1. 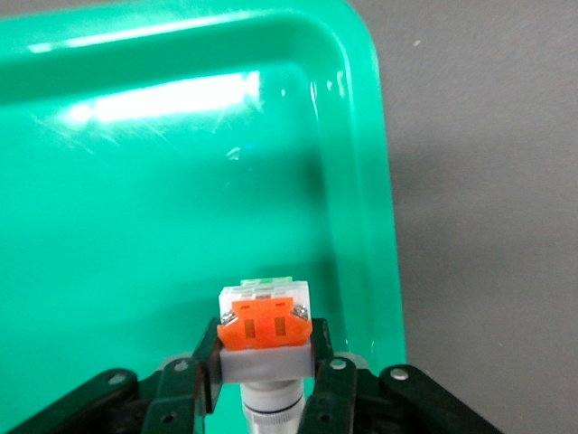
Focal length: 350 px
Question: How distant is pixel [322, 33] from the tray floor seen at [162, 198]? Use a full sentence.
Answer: The real-world distance between the tray floor seen at [162, 198] and pixel [322, 33] is approximately 10.6 centimetres.

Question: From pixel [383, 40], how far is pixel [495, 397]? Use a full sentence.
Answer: The vector from pixel [383, 40] to pixel [495, 397] has a length of 22.5 centimetres.

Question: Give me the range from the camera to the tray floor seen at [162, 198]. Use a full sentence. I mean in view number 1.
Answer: Relative to the camera, the tray floor seen at [162, 198] sits at a depth of 17.4 centimetres.

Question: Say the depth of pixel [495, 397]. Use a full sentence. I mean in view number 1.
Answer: Seen from the camera, pixel [495, 397] lies at a depth of 22.3 centimetres.

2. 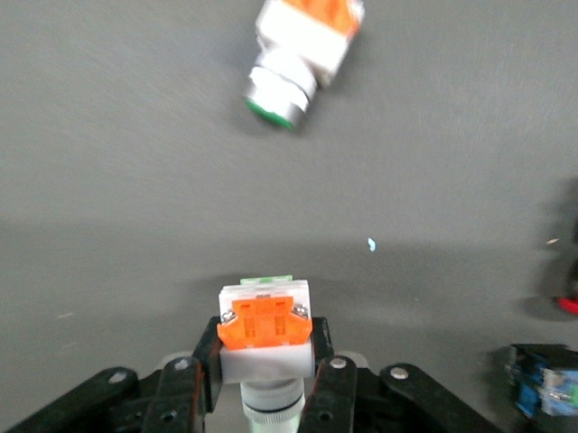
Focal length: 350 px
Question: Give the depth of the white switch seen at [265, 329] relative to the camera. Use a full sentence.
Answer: The camera sees the white switch seen at [265, 329] at a depth of 13.6 centimetres.

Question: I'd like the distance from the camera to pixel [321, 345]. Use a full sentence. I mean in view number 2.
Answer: The depth at pixel [321, 345] is 13.3 centimetres.

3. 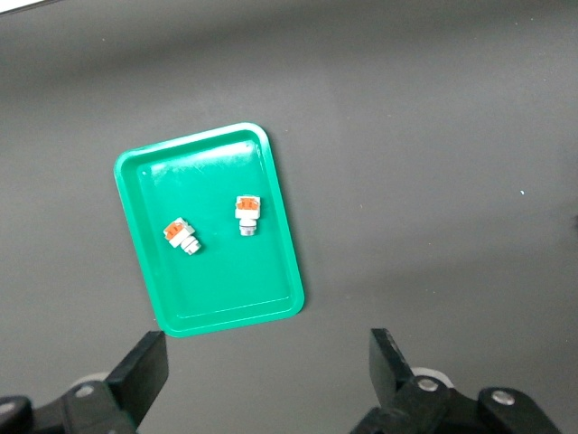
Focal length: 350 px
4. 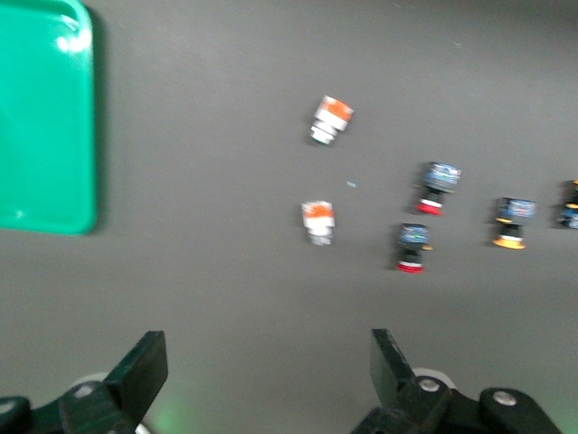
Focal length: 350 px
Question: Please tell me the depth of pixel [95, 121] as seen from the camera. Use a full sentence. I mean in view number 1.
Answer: Looking through the camera, pixel [95, 121] is about 16.3 centimetres away.

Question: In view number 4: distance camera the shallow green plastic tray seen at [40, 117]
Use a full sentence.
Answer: The distance from the camera to the shallow green plastic tray seen at [40, 117] is 51.0 centimetres.

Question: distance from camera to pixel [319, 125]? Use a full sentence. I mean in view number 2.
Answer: The camera sees pixel [319, 125] at a depth of 18.3 centimetres.

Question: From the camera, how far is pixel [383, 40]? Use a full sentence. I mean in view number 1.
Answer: The camera is separated from pixel [383, 40] by 16.4 centimetres.

